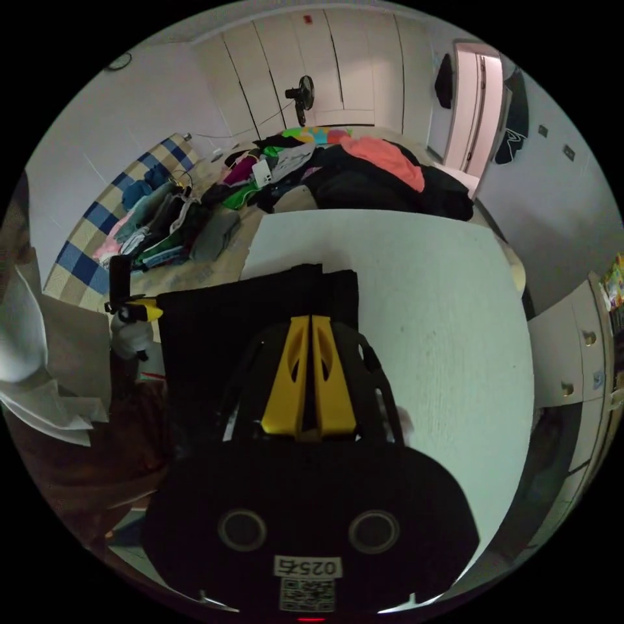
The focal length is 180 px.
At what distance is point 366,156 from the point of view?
23.37 inches

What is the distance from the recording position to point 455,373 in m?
0.187

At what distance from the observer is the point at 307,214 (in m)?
0.332

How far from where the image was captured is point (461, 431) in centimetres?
15.8

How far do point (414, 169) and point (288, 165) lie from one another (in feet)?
2.088

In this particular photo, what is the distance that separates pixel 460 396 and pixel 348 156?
3.007 ft

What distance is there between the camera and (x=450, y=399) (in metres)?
0.176

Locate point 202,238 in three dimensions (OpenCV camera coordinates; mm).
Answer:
(-559, -399, 761)

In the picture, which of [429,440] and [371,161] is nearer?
[429,440]

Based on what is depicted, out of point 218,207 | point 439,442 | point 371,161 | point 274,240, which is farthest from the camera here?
point 218,207

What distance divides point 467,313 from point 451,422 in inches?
6.00

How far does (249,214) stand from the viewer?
0.773 metres

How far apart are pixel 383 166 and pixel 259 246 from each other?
0.665 meters

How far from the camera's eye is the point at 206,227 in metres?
0.784

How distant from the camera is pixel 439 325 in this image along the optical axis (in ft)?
0.699

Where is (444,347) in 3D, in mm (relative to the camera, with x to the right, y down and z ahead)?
(168, 37, 201)

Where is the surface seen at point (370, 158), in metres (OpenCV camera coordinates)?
(0.238, -0.682, 0.587)

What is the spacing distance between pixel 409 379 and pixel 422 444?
82 mm

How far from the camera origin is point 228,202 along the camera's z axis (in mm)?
844

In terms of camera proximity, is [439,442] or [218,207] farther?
[218,207]

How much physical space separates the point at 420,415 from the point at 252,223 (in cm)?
88.1

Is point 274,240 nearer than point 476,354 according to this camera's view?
No

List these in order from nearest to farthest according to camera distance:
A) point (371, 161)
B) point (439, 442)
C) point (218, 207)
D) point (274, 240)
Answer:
1. point (439, 442)
2. point (274, 240)
3. point (371, 161)
4. point (218, 207)
